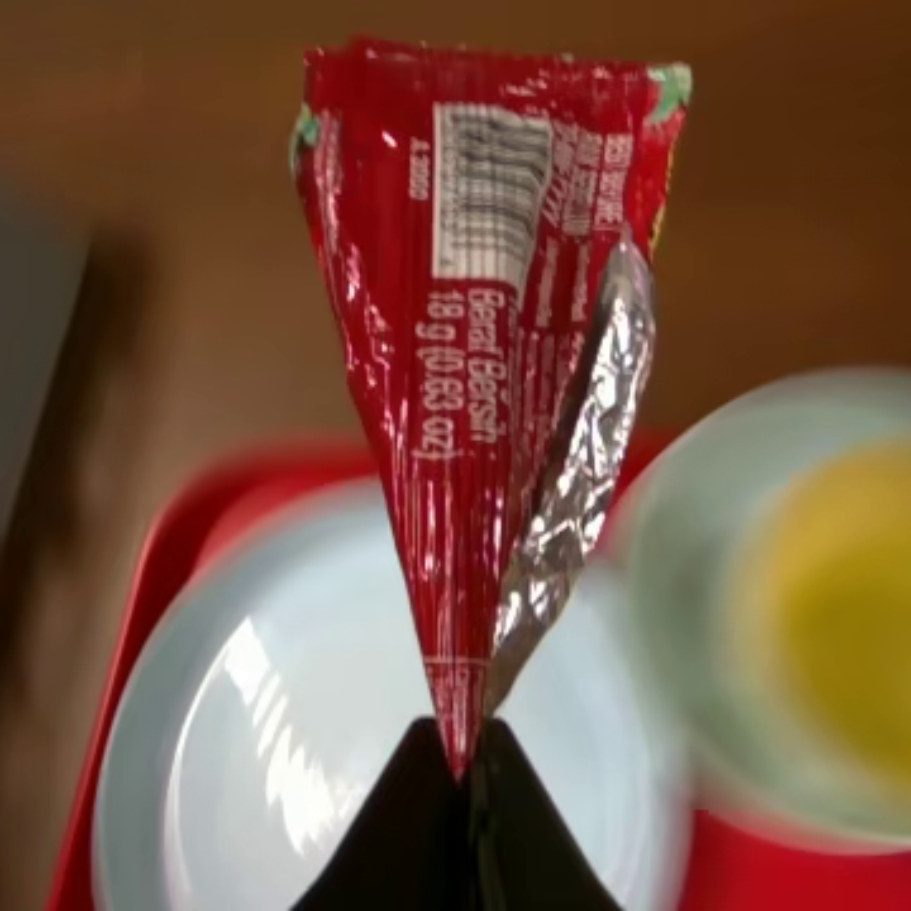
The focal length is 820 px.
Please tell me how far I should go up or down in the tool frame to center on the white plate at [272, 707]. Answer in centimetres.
The up/down offset of the white plate at [272, 707] from the tool axis, in the gripper's frame, is 12.1 centimetres down.
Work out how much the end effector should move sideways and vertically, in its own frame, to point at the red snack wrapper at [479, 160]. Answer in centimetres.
Shift 0.2 centimetres to the right and 6.2 centimetres up.
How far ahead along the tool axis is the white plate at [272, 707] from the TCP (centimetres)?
14.3 centimetres ahead.
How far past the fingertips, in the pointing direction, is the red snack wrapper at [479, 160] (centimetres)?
3.1 centimetres from the fingertips.
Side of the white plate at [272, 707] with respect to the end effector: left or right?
Left, judging by the image.
